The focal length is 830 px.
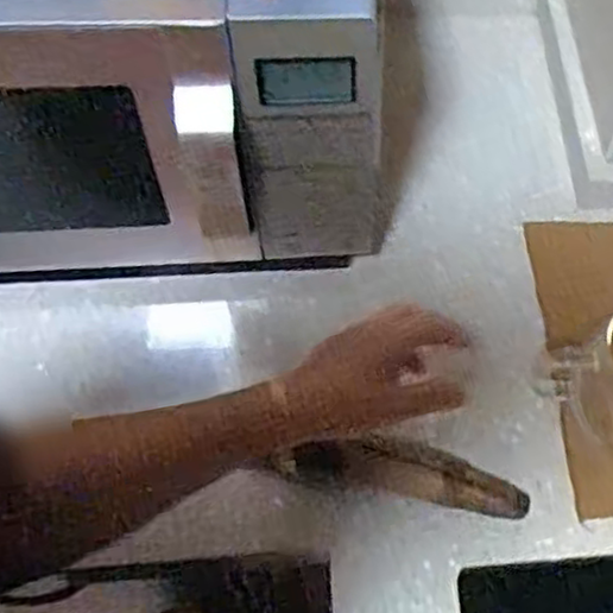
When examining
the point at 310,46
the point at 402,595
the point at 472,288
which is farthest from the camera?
the point at 472,288

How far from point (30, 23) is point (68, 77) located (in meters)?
0.04

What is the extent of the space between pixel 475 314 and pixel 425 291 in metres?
0.05

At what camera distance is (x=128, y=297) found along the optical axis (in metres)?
0.74

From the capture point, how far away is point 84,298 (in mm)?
742

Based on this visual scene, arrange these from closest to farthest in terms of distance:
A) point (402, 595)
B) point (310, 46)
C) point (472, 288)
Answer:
point (310, 46) < point (402, 595) < point (472, 288)

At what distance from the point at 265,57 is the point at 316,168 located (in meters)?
0.11

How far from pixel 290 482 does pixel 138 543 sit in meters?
0.11

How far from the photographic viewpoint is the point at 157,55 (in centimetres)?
50.6

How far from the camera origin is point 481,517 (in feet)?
2.04

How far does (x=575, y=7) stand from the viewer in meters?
0.87

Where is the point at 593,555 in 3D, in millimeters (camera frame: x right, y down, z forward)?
(211, 182, 607)

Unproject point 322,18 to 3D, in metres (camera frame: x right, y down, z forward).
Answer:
(0.009, -0.173, 0.490)

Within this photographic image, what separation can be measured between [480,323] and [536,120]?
0.851ft

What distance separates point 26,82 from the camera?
52.5 cm

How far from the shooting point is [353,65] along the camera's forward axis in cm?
52.8

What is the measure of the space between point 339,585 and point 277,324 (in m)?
0.23

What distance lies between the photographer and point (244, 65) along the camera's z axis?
525mm

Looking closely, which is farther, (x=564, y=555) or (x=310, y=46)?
(x=564, y=555)

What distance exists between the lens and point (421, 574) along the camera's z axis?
608 mm

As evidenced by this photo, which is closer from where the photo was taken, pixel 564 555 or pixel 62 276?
pixel 564 555

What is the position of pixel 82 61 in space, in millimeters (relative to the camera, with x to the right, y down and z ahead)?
(-133, -148, 512)
